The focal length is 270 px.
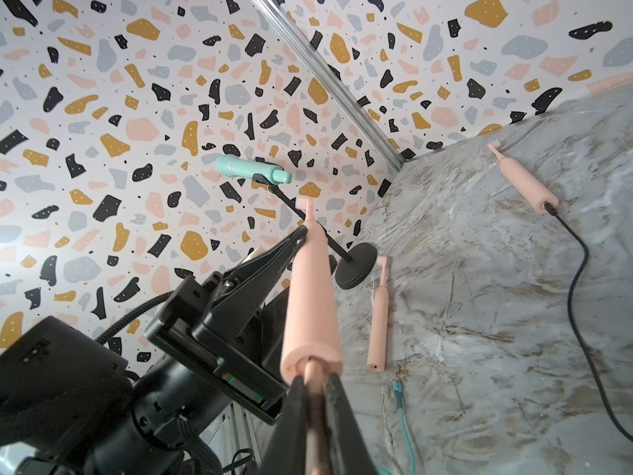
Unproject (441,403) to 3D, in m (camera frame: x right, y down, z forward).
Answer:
(0.136, 0.168, 0.290)

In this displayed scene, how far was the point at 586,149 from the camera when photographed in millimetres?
347

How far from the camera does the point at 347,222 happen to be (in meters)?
0.770

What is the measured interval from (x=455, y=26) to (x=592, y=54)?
203 millimetres

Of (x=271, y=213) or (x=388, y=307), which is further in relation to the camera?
(x=271, y=213)

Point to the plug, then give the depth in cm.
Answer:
[314,365], 9.5 cm

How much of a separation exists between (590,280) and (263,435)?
519 millimetres

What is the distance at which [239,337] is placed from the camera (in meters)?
0.167

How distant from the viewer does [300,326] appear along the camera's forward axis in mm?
105

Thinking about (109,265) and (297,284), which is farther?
(109,265)

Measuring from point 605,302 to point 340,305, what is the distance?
39.4cm

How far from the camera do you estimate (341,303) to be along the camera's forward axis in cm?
56.2

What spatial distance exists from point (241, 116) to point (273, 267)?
0.599 metres

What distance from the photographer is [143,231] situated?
1.942 feet

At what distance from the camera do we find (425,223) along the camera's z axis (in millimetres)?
513

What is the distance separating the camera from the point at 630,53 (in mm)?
364

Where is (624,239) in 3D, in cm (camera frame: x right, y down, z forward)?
(29.7, 0.2, 25.6)

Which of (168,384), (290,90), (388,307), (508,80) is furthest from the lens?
(290,90)
